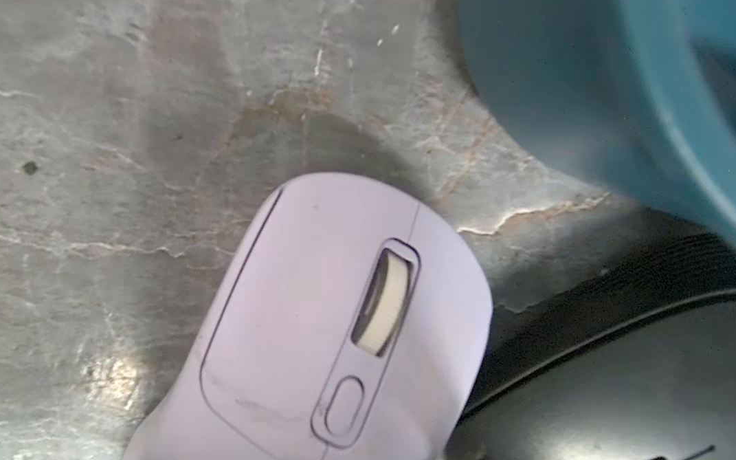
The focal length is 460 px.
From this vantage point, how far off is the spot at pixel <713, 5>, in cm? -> Estimated at 12.5 centimeters.
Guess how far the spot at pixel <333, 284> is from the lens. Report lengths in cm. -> Around 8.7 centimeters.
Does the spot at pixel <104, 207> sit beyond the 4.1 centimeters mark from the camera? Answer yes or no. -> yes
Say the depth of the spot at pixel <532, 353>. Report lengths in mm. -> Approximately 116 millimeters.
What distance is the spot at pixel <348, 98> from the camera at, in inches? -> It's roughly 4.3 inches from the lens.
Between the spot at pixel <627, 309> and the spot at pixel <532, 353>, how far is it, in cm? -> Estimated: 2.2 centimeters.
